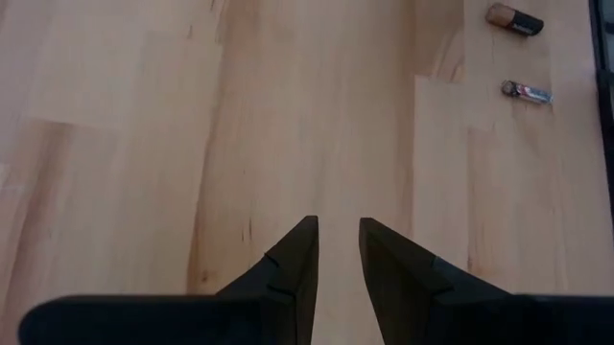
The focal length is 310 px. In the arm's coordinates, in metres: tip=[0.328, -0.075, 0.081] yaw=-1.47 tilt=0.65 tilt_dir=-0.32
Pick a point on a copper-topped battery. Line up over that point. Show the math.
Copper-topped battery: pixel (506, 17)
Spot straight below the gripper: (286, 239)
Gap right in the image ≈ 0.183 m
Gap up in the image ≈ 0.184 m
Image right, in the arm's axes = (cos(yaw), sin(yaw)) = (cos(-1.47), sin(-1.47)) = (0.101, -0.995)
Image up, in the arm's axes = (-sin(yaw), cos(yaw)) = (0.995, 0.101)
Move = gap right · image right + gap up · image up = 0.183 · (0.101, -0.995) + 0.184 · (0.995, 0.101) = (0.202, -0.164) m
Target = tip + move = (0.328, -0.075) + (0.202, -0.164) = (0.530, -0.239) m
Length of the move = √(0.202² + (-0.164)²) = 0.260 m
Lined up to begin with (within 0.02 m)? 0.260 ≥ 0.02, so no
